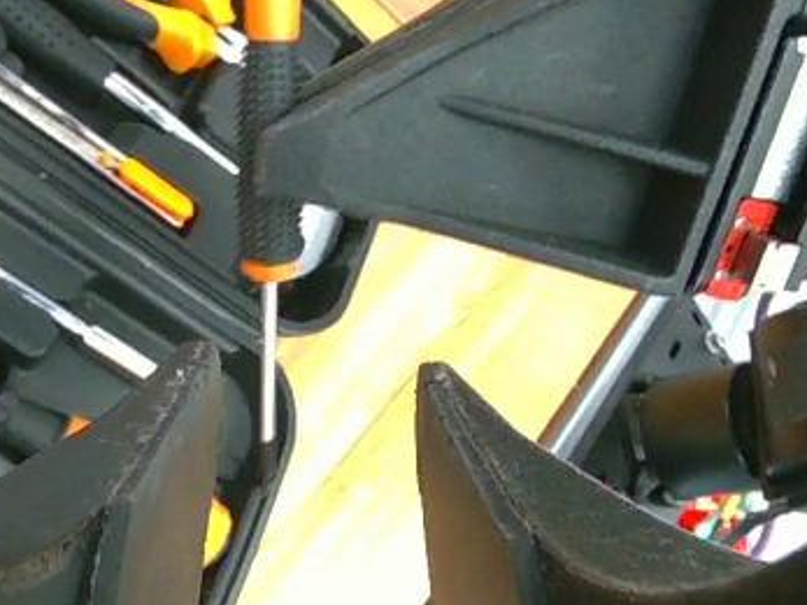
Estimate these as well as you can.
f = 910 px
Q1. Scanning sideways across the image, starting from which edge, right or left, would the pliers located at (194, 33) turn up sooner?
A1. left

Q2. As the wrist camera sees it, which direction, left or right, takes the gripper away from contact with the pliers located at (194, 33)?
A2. right

